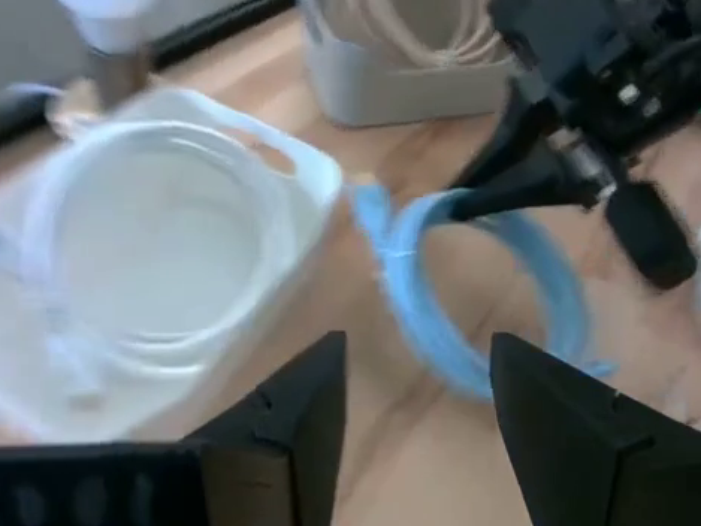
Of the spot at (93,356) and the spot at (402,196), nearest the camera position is the spot at (93,356).
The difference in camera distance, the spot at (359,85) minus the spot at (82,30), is 8cm.
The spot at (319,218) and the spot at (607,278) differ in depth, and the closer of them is the spot at (319,218).
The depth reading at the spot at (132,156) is 28cm.
